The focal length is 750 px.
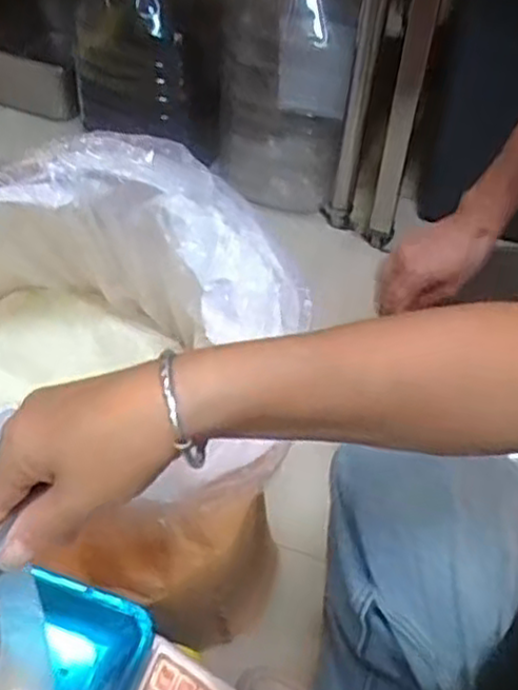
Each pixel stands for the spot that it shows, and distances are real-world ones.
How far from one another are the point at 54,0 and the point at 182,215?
1.128 meters

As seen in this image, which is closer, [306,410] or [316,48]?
[306,410]

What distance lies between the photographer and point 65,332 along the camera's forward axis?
2.562ft

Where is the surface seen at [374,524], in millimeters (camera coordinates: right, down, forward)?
(86, 133, 568)

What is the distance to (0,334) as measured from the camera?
777 mm

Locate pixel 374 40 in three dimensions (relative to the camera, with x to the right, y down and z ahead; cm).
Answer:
(16.1, -42.5, 103.2)

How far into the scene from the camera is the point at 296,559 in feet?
3.186

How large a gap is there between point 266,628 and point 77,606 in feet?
1.673

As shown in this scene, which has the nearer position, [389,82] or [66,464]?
[66,464]

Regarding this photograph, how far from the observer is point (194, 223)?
58.6 cm

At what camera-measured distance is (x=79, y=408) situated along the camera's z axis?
33.3 centimetres

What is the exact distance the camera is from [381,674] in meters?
0.615

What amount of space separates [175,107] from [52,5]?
1.477 ft

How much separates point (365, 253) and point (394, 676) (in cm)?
83.2

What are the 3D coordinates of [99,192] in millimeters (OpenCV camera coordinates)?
(-134, -129, 633)

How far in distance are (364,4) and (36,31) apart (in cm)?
85.6

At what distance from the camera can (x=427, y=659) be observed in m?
0.559

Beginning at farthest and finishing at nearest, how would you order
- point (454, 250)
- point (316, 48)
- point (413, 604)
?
1. point (316, 48)
2. point (454, 250)
3. point (413, 604)

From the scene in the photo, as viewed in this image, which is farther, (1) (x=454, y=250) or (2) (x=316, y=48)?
(2) (x=316, y=48)

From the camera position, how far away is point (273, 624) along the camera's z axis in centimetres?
94.0

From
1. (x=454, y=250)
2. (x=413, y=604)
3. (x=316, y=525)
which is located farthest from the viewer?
(x=316, y=525)

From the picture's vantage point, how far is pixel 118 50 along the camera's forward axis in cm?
121.6

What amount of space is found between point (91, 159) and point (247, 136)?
0.723 meters
